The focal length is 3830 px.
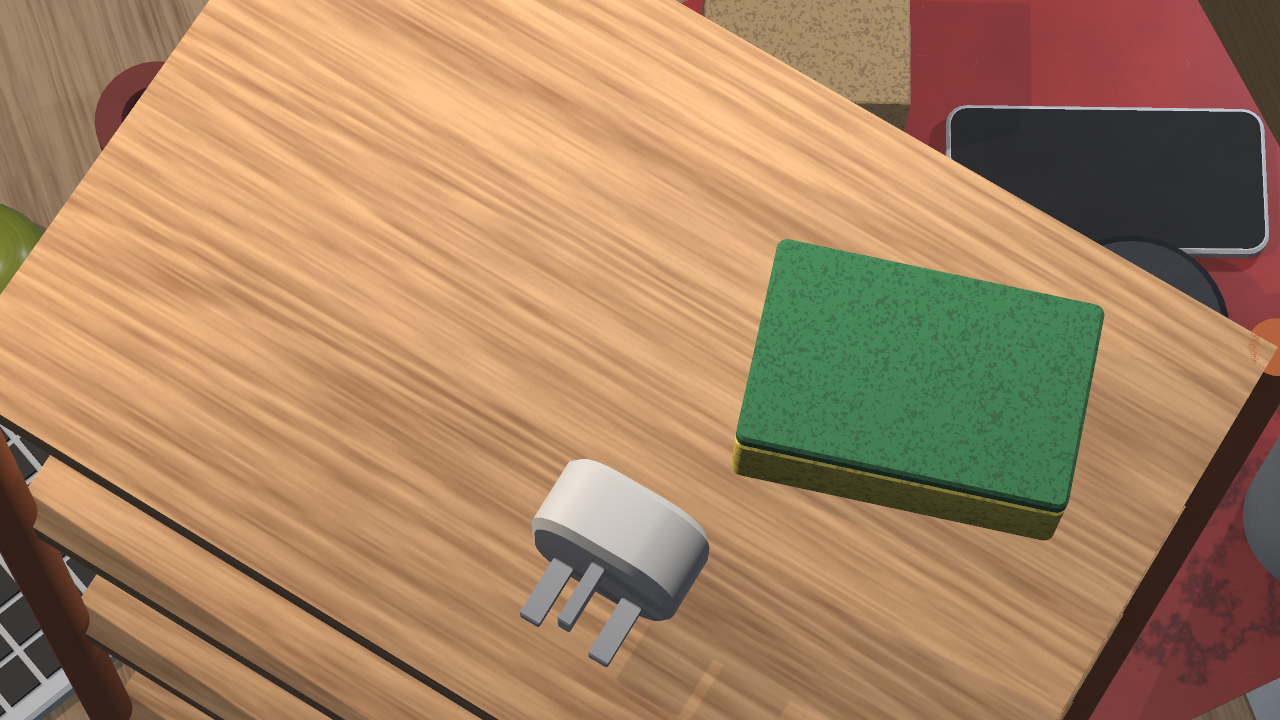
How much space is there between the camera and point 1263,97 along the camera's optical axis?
2590 mm

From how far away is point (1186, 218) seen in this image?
1726mm

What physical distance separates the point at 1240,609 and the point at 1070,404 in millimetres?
648

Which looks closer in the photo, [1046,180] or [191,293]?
[191,293]

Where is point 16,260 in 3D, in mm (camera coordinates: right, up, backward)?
(-270, 43, -1663)

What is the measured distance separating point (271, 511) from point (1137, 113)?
755 millimetres

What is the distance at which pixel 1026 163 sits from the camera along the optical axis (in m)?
1.73

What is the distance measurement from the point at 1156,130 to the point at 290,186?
71.5 cm

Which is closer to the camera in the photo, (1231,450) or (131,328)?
(131,328)

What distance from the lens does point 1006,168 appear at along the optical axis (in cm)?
173.2

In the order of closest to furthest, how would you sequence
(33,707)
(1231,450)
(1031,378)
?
1. (1031,378)
2. (1231,450)
3. (33,707)

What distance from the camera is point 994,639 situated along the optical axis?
107.2cm

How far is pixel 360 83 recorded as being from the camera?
1.12 metres

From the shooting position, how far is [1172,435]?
109.1cm

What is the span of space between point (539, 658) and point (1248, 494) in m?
0.69

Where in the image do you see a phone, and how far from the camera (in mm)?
(1127, 170), 1732 mm

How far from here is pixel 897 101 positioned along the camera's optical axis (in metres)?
1.67

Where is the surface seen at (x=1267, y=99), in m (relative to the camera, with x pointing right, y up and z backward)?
(0.423, 0.175, -2.583)
